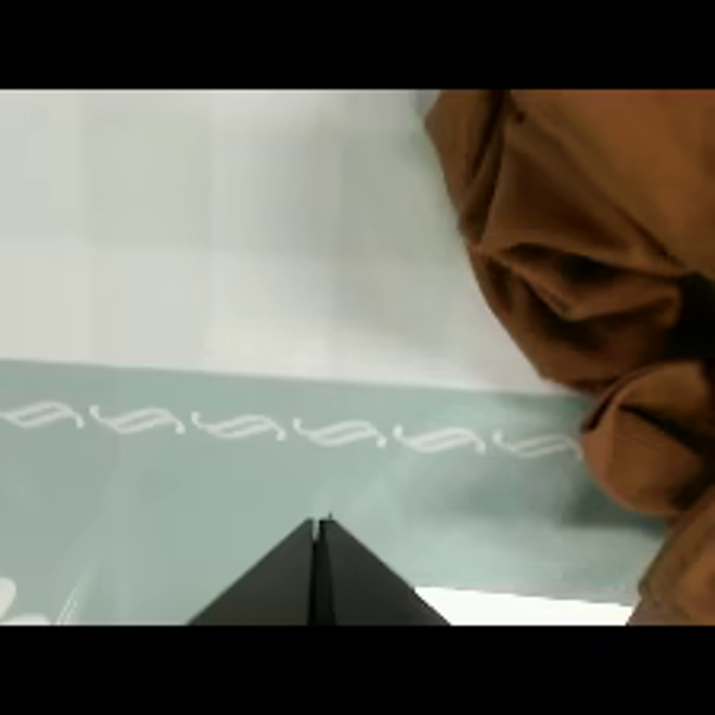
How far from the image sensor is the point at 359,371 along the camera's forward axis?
0.268m

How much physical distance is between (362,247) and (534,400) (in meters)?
0.087

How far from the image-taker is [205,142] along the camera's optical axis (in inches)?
9.36

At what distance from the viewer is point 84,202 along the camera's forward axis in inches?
9.65

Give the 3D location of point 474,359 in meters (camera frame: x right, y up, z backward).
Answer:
(0.060, 0.014, -0.267)

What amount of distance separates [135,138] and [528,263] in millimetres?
133

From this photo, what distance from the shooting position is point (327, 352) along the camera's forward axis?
0.871 ft

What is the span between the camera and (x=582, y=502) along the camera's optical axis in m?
0.288

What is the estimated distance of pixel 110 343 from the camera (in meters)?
0.263

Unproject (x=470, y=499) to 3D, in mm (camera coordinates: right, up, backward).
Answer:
(63, -40, -288)

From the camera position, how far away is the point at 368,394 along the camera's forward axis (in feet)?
0.890

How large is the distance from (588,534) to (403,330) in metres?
0.116

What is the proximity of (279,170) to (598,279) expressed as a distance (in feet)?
0.359

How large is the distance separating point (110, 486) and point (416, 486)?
119mm

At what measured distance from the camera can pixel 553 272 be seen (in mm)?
235

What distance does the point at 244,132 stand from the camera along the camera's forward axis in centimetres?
23.7

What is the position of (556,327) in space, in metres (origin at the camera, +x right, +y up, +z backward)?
(0.084, 0.024, -0.251)

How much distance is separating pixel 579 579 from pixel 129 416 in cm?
19.3
